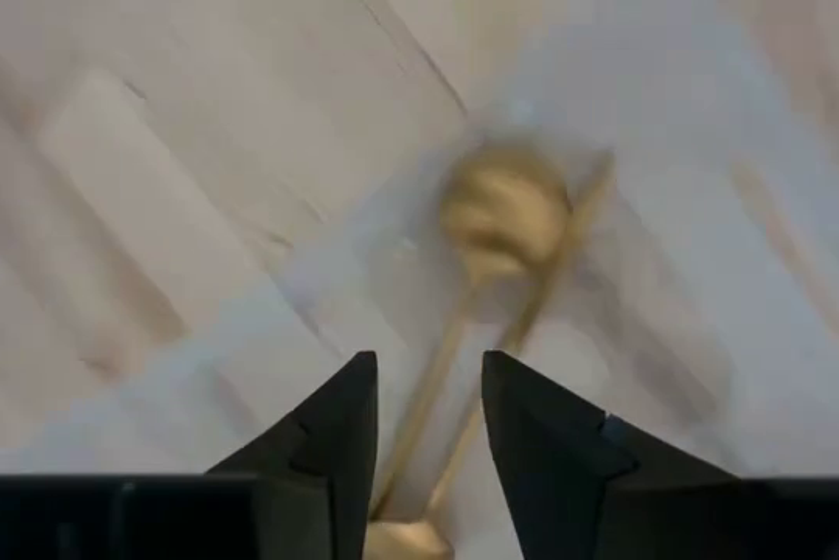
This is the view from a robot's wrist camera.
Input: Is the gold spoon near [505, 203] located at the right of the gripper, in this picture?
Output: Yes.
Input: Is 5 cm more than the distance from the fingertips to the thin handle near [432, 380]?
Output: No.
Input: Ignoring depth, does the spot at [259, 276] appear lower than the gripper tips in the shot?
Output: No.
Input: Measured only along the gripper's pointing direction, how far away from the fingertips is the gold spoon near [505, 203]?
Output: 69 mm.
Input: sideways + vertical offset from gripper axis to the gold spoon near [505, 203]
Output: Right 27 mm, up 22 mm.
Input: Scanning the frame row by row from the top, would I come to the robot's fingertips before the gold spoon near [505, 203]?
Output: No.
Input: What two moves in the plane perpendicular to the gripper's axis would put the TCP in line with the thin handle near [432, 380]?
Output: Right 5 mm, down 44 mm.
